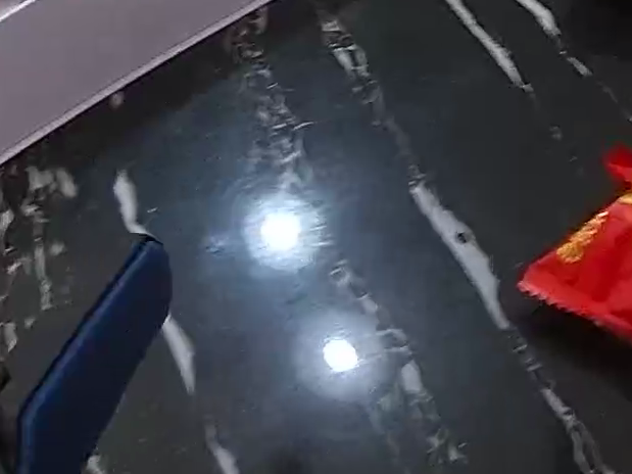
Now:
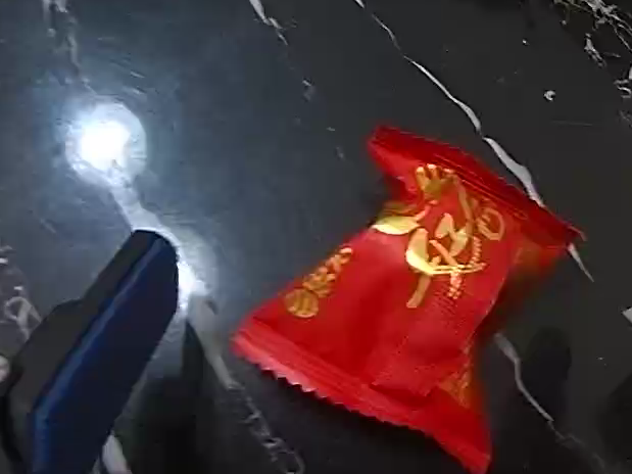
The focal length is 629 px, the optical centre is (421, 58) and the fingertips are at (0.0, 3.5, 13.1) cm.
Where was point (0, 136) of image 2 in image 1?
[322, 158]
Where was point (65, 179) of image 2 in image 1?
[381, 189]
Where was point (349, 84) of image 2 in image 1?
[586, 129]
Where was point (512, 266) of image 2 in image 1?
out of view
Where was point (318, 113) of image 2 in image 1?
[564, 148]
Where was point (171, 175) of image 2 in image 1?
[463, 186]
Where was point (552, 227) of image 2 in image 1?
out of view
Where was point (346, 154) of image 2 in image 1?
[586, 171]
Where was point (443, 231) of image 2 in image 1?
out of view
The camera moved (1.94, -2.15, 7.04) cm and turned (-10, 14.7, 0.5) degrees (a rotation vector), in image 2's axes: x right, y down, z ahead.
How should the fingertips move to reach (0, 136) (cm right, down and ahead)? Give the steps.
Same point in image 1: (322, 158)
Lens distortion: too large to triangulate
Depth by eye ~ 13.6 cm
Right of the camera ~ -10.9 cm
Down from the camera ~ 2.0 cm
Offset = (right, down, depth) - fingertips = (-10.9, 2.0, 13.6) - (0.0, 3.5, 13.1) = (-10.9, -1.5, 0.5) cm
Would closing now pinch that exact spot? no
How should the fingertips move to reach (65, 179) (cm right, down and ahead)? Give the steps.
Same point in image 1: (381, 189)
Lens distortion: too large to triangulate
Depth by eye ~ 13.4 cm
Right of the camera ~ -8.7 cm
Down from the camera ~ 2.9 cm
Offset = (right, down, depth) - fingertips = (-8.7, 2.9, 13.4) - (0.0, 3.5, 13.1) = (-8.7, -0.6, 0.3) cm
Would closing now pinch that exact spot? no
